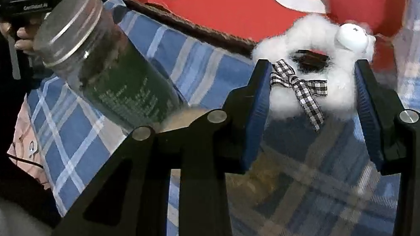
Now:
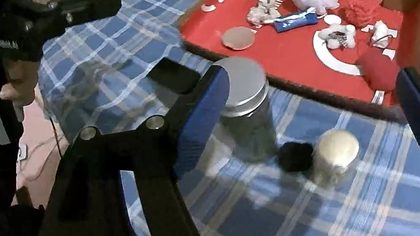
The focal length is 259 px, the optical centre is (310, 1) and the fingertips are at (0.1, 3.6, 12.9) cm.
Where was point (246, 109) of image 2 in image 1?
[62, 52]
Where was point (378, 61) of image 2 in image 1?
out of view
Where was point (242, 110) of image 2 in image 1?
[57, 53]
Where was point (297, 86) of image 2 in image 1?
[210, 33]
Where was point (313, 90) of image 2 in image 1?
[225, 35]
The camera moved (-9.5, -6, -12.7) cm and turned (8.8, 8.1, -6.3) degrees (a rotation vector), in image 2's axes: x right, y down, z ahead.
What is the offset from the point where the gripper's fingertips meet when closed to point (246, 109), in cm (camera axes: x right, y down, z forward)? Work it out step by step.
Match in image 1: (62, 52)
Lens distortion: too large to triangulate
Depth ≈ 18.7 cm
Right of the camera ≈ -5.1 cm
Down from the camera ≈ 8.6 cm
Offset = (right, down, depth) − fingertips = (-5.1, 8.6, 18.7) − (0.1, 3.6, 12.9) = (-5.2, 5.0, 5.8) cm
Would the fingertips close on that exact spot? no
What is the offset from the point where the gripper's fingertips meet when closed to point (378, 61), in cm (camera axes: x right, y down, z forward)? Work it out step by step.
Match in image 1: out of view, so can't triangulate
Depth ≈ 34.4 cm
Right of the camera ≈ 9.5 cm
Down from the camera ≈ 8.4 cm
Offset = (right, down, depth) − fingertips = (9.5, 8.4, 34.4) − (0.1, 3.6, 12.9) = (9.4, 4.8, 21.5) cm
Would the fingertips close on that exact spot? no
